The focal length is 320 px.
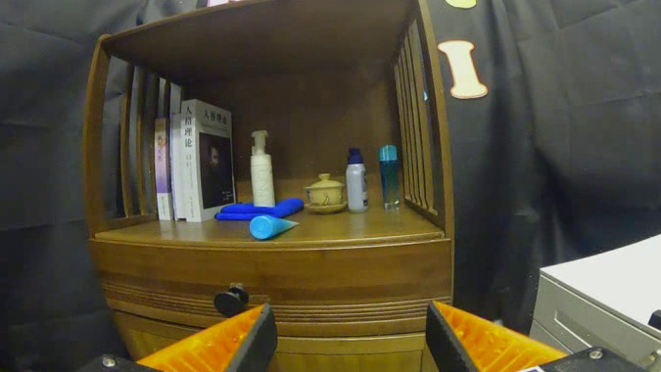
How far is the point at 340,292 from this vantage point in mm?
397

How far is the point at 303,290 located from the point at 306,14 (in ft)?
1.565

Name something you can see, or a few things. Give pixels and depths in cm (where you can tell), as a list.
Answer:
- lidded pot [325,193]: 64.9 cm
- white pump bottle [262,170]: 67.2 cm
- drawer [317,280]: 39.9 cm
- blue tube [271,227]: 43.1 cm
- white cabinet [654,298]
- countertop [347,229]

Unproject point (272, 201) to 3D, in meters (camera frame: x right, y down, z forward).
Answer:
(-0.124, 0.038, 0.682)

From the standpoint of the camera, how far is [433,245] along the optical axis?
380mm

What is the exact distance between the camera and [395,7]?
0.434 metres

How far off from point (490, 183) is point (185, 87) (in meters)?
1.160

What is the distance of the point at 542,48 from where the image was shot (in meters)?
1.029

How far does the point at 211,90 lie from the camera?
764 mm

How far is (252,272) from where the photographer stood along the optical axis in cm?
40.7

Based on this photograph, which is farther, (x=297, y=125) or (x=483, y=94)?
(x=483, y=94)

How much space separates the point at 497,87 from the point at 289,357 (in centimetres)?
135.5

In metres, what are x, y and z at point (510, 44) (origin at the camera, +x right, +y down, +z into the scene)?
(0.834, -0.751, 1.184)

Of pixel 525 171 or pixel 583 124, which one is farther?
pixel 525 171

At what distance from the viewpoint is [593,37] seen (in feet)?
2.454

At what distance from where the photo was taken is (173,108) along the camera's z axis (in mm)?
702

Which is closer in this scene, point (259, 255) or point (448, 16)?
point (259, 255)

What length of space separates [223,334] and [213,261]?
0.324 m
